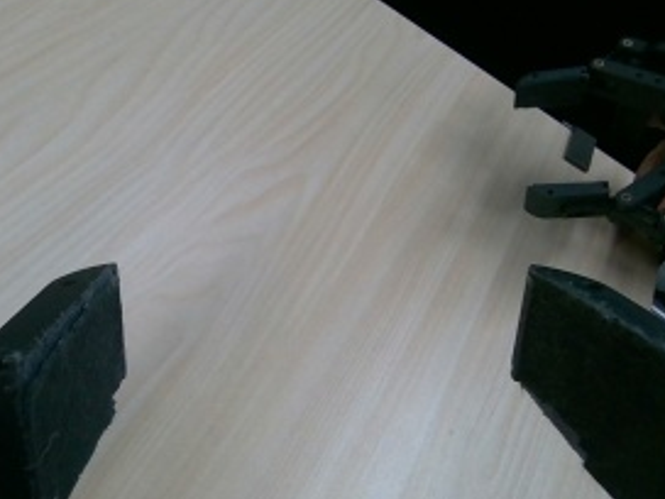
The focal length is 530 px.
I want to know how far the surface at (583, 414) is from the camera. (in inches)
That's 3.3in.

Please report the distance between the lens and the surface at (174, 91). (in inches)
12.7in from the camera.

Now determine: the surface at (504, 404) or the surface at (592, 458), which is farther from the camera?
The surface at (504, 404).

Need depth of the surface at (272, 13) from the camera. (in inches)
The camera is 15.8in from the surface at (272, 13).

So how far away from us is the surface at (407, 74) in this picture (inches)?
Roughly 16.5in.

What's the distance between the surface at (169, 407) and the surface at (592, 458) (inches)?
Best guess: 7.3in.

distance camera the surface at (169, 407)
(in inches)
It's 8.9in away.

How far do you reckon the surface at (272, 13) is from the surface at (504, 404) (inches)?
Looks like 12.4in.

